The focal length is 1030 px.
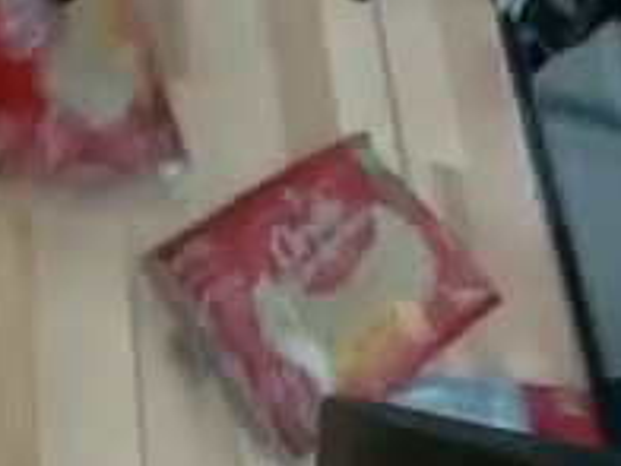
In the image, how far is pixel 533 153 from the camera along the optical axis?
0.661m

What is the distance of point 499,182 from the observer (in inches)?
24.53

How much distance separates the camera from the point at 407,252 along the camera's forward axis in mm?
535

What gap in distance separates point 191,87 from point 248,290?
10.8cm

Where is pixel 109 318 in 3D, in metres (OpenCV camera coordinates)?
(-0.083, 0.035, 0.421)

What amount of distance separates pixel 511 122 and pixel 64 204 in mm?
319

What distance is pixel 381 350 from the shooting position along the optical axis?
0.498 meters

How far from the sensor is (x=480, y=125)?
637 millimetres

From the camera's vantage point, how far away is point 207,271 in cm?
45.6

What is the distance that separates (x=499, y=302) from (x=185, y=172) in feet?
0.602

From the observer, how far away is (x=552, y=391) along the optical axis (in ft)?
1.893

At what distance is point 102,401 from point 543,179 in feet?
1.137

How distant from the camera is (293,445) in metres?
0.445

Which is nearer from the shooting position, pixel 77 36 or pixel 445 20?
pixel 77 36

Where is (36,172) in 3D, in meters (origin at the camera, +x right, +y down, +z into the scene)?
(-0.116, -0.026, 0.426)

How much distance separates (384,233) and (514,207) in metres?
0.122

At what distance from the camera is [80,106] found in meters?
0.448

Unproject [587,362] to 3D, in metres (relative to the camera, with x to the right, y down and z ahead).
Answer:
(0.144, 0.072, 0.612)

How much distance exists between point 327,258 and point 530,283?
152 millimetres
